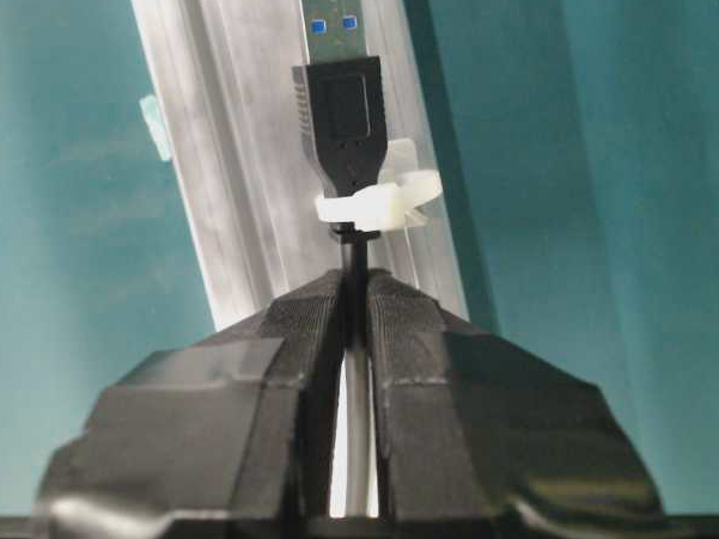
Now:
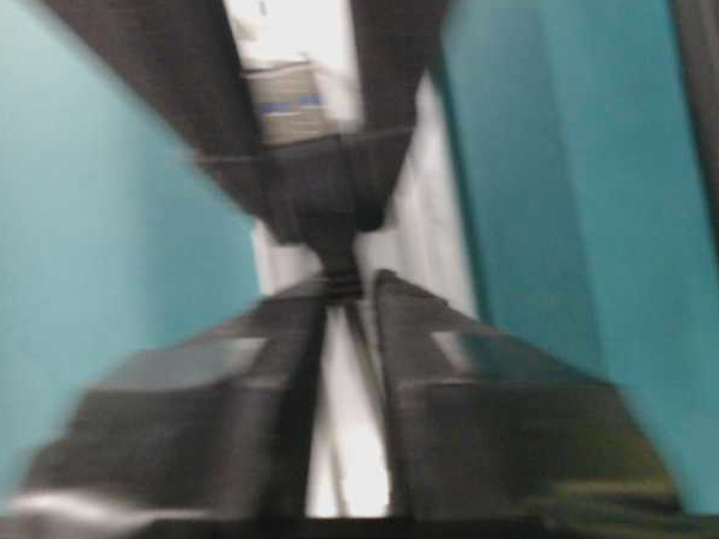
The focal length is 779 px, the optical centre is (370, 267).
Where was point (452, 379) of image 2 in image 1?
on the gripper
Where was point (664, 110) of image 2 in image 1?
out of view
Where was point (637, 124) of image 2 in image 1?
out of view
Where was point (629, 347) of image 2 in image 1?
[606, 65]
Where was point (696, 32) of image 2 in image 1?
out of view
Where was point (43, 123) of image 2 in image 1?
out of view
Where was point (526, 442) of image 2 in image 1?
on the gripper
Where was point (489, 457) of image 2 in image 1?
on the gripper
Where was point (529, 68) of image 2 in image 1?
out of view
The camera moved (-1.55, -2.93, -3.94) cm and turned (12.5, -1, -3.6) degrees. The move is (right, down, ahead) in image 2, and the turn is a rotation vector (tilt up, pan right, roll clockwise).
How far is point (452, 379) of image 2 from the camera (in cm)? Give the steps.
Same point in image 1: it moves with the camera, so can't triangulate
Depth by eye ≈ 9.4 cm
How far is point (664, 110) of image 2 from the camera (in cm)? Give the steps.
Same point in image 1: out of view, so can't triangulate
Depth by eye ≈ 25.4 cm
